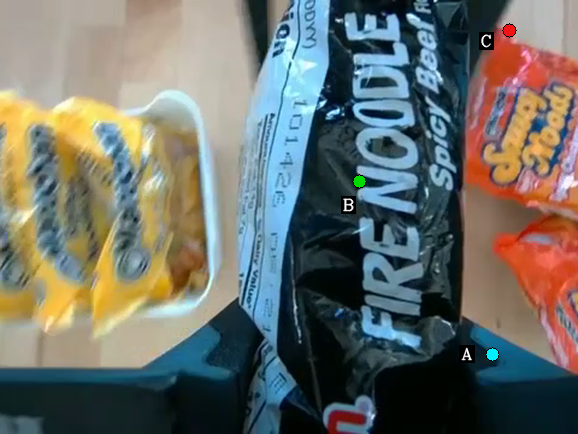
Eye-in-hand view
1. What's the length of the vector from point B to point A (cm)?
3.5
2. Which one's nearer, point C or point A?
point A
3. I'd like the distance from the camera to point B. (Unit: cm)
6.6
